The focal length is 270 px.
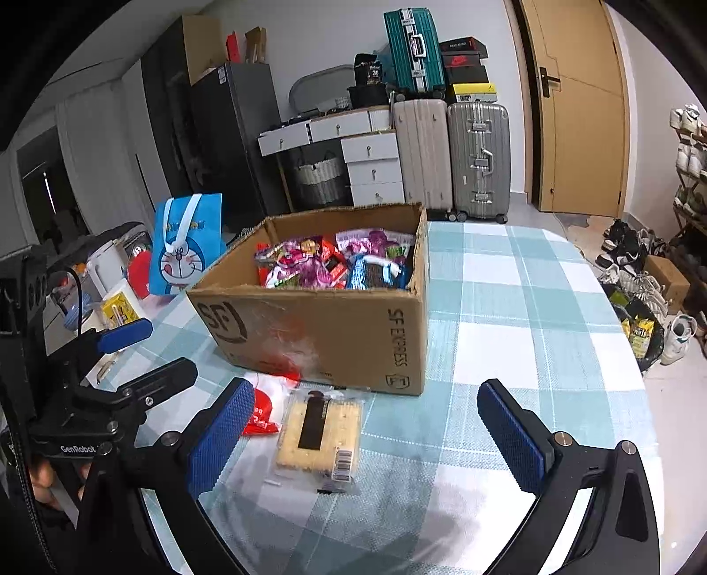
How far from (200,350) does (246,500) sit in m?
0.233

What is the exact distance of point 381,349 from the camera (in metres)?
0.198

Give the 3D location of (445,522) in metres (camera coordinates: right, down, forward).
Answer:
(0.055, 0.151, 0.140)

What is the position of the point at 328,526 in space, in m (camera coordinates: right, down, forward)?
(-0.028, 0.160, 0.149)

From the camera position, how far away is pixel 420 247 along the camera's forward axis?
20.5cm

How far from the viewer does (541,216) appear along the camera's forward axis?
209.7 cm

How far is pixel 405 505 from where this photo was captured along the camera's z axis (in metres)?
0.156

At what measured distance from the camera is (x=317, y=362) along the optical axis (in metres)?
0.230

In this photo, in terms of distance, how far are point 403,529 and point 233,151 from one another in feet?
9.372

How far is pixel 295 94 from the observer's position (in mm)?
2153

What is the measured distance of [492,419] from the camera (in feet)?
0.316

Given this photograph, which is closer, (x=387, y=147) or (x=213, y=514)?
(x=213, y=514)

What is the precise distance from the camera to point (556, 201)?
7.065 feet

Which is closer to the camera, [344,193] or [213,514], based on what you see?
[213,514]

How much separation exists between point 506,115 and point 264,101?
2328 mm

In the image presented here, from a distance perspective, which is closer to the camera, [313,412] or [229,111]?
[313,412]

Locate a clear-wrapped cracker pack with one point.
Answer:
[318,429]

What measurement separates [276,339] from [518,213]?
262.4 centimetres
